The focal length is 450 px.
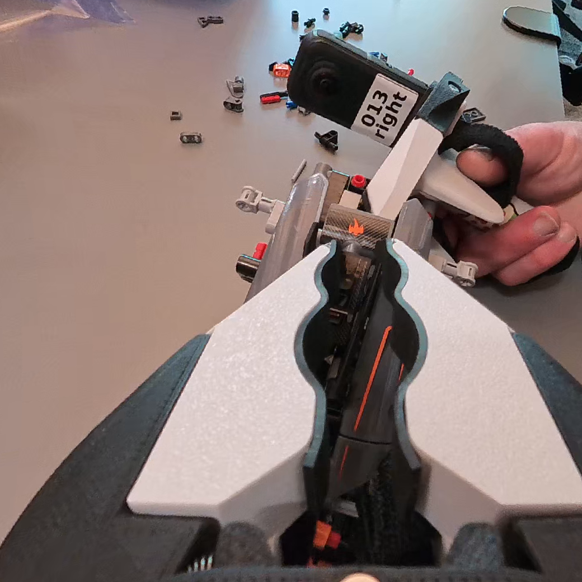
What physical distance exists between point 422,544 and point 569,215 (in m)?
0.20

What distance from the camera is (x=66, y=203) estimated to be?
320mm

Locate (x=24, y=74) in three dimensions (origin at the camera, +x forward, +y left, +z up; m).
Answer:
(0.402, 0.205, 0.173)

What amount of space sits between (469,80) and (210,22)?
0.26m

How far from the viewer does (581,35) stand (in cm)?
197.0

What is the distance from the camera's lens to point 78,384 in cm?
24.7

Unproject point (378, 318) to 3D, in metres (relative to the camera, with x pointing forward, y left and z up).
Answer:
(0.151, -0.031, -0.010)

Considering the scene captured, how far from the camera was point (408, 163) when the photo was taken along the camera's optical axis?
0.575 feet

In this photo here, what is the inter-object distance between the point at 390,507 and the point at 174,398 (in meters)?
0.10

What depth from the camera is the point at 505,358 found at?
0.269 ft

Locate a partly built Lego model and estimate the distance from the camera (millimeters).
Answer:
(291, 220), 154 millimeters

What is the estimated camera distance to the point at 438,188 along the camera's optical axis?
0.18 metres

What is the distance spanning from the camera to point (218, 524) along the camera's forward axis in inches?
2.53

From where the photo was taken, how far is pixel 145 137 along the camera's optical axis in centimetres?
36.0

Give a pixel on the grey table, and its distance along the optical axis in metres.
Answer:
(59,249), 0.297 metres

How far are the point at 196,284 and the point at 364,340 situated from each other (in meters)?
0.15
